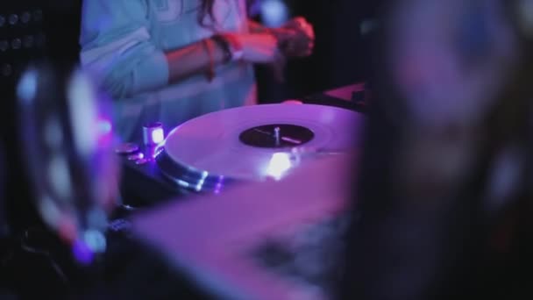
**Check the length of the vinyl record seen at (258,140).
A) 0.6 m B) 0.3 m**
B

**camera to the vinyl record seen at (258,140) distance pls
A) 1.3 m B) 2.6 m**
A

